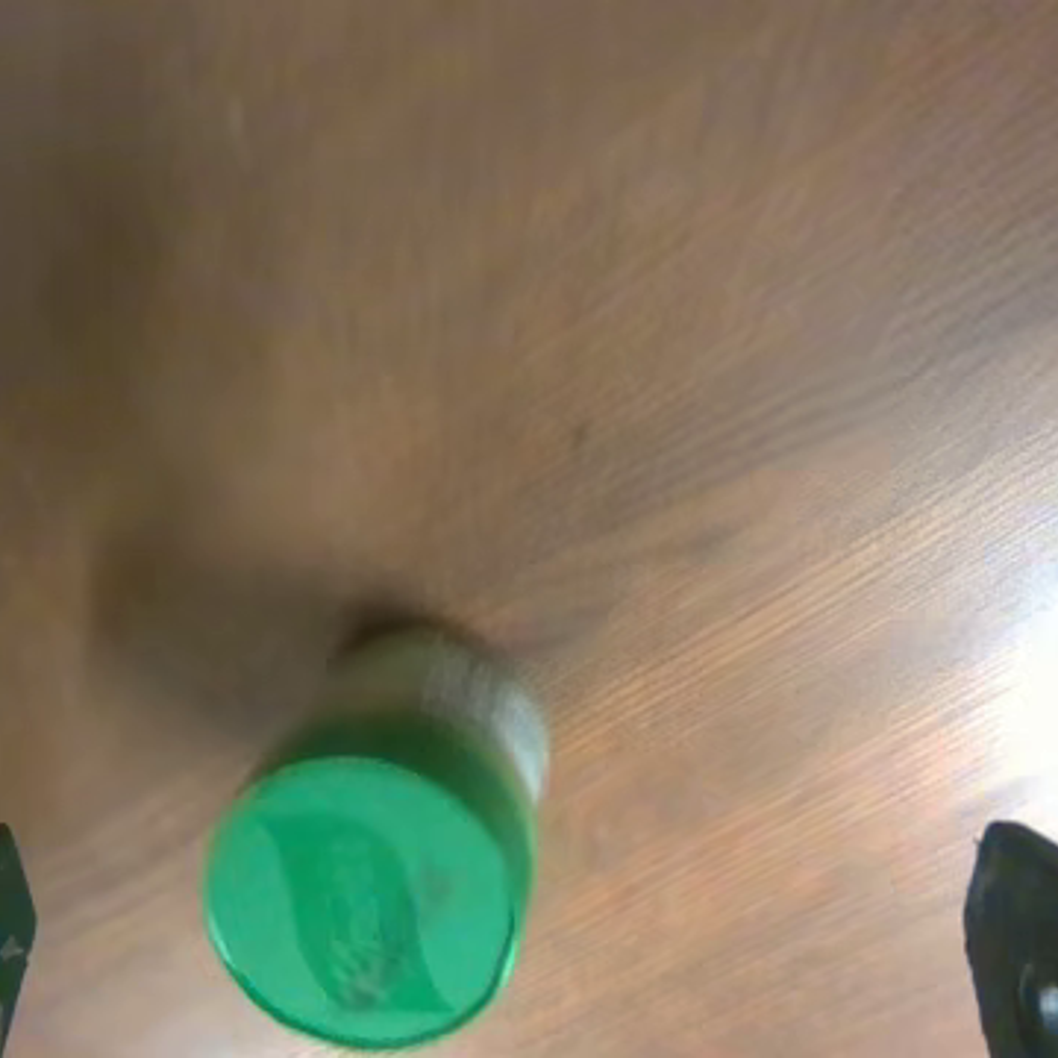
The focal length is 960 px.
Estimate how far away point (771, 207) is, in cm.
23.5
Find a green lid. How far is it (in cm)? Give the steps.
Position in the image: (374, 841)
Opposite edges: (215, 842), (525, 911)
Span in pixels = sqrt((525 - 215)**2 + (911 - 842)**2) = 318 px
Physical span ~ 6.4 cm
Depth = focal length * physical span / span in pixels = 960 * 6.4 / 318 = 19.3 cm
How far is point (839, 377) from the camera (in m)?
0.241
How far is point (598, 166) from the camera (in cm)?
23.8
